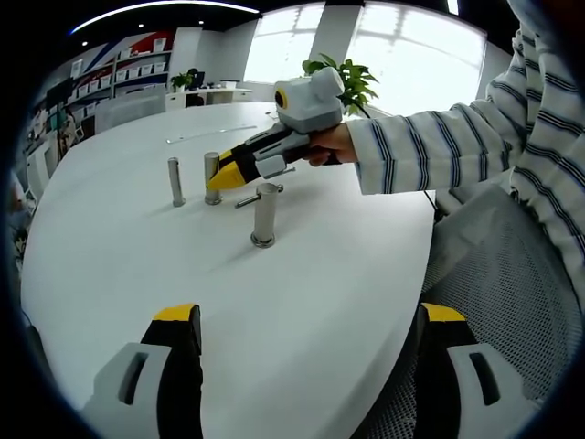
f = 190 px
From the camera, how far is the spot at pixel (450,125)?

18.8 centimeters.

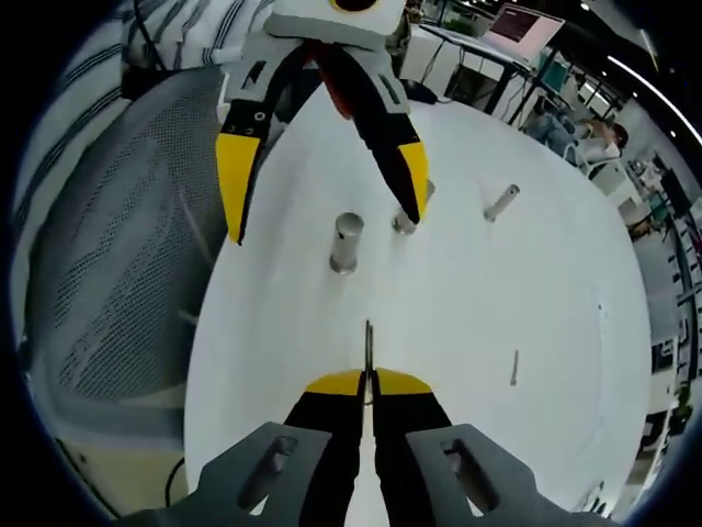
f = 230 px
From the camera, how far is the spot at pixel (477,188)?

29.3 centimeters.

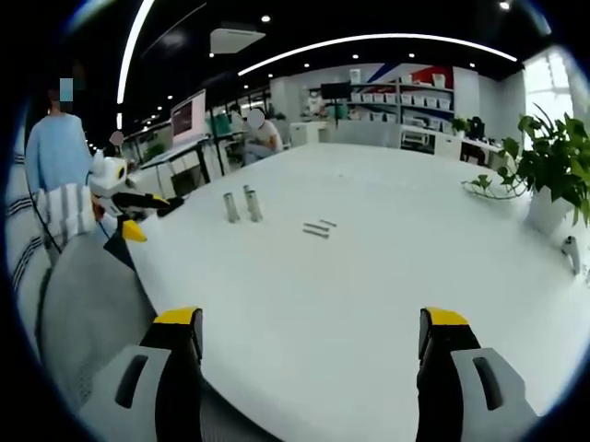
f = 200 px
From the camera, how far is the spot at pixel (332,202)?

45.0 centimeters.

